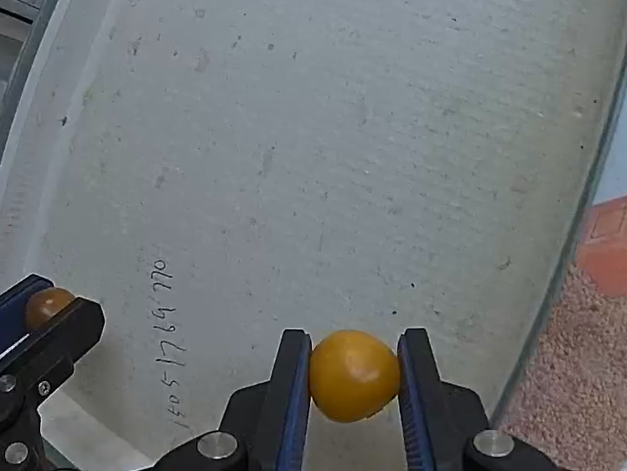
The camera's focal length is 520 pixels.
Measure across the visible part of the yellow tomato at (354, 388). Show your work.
Physical span ≈ 2.1 cm
Edges: (354, 331), (354, 421)
Span in pixels = 421 - 331 = 90 px
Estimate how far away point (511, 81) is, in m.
0.151
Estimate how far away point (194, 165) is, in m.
0.182
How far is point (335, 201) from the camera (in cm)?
16.5
